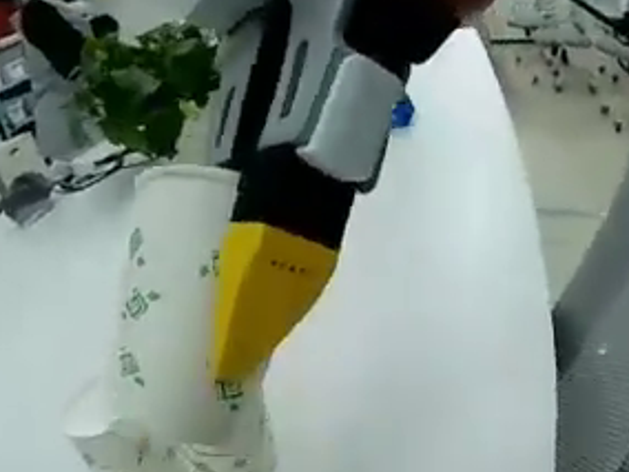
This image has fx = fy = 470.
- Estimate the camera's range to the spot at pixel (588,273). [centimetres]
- 34cm
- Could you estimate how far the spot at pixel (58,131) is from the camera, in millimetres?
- 1396mm
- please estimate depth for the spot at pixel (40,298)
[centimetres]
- 58cm
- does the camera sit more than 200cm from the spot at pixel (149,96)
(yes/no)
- no
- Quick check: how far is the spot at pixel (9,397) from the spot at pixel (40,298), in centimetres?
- 21cm
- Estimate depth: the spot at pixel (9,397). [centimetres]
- 40cm
